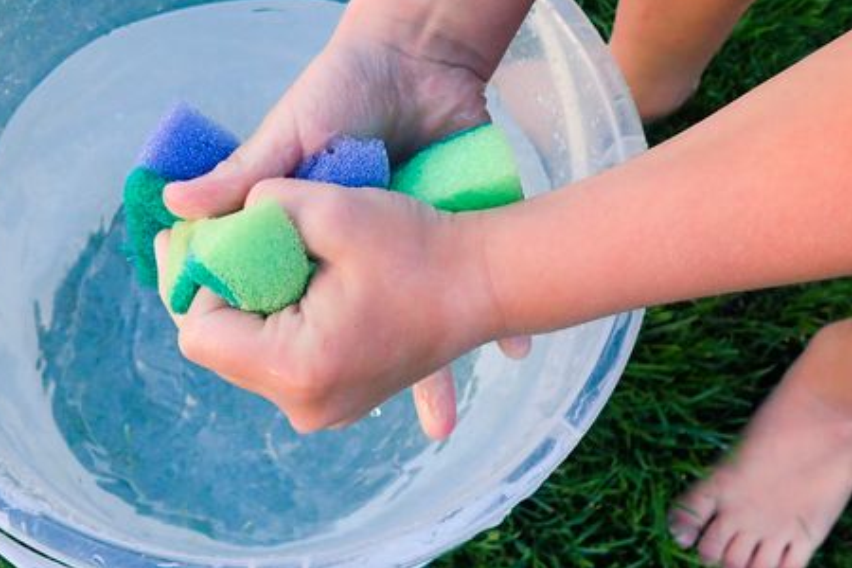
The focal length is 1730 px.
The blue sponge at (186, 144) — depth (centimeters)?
75.3 cm

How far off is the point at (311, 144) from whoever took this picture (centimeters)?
74.8 cm

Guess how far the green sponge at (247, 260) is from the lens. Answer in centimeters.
67.5 cm

